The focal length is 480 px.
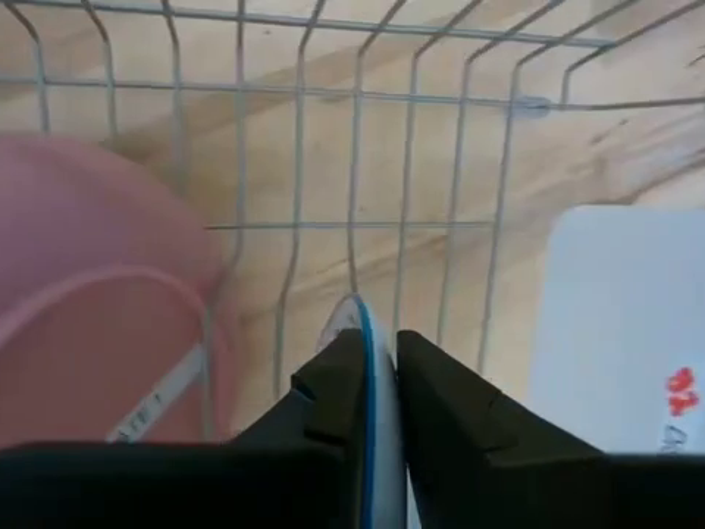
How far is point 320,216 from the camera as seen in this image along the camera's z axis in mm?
256

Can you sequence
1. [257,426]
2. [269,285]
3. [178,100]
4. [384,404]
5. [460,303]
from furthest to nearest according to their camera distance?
[460,303], [269,285], [178,100], [384,404], [257,426]

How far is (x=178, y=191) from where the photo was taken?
23.3 cm

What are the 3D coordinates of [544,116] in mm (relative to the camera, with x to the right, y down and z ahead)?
(107, -83, 275)

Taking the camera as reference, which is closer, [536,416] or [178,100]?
[536,416]

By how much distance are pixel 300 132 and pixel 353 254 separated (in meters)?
0.071

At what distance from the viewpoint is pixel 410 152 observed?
0.260 metres

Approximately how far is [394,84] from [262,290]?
129 millimetres

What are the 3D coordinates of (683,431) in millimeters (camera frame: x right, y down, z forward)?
(231, 117, 344)

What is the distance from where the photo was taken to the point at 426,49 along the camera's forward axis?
0.249 meters

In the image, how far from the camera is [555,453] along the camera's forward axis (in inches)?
2.26

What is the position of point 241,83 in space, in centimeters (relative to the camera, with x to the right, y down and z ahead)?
(-5.4, -8.9, 22.9)

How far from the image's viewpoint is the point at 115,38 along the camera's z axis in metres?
0.211

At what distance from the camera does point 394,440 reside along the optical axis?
0.085m

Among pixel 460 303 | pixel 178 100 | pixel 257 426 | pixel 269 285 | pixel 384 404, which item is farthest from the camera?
pixel 460 303

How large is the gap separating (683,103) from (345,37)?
21.1cm

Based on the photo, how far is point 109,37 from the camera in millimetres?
210

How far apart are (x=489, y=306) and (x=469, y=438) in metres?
0.245

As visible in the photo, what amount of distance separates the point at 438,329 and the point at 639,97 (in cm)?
17.9

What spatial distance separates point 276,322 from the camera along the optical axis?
10.37 inches

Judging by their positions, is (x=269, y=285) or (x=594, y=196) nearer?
(x=269, y=285)

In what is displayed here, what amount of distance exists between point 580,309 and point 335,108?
20.2 centimetres

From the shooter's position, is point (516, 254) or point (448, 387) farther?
point (516, 254)
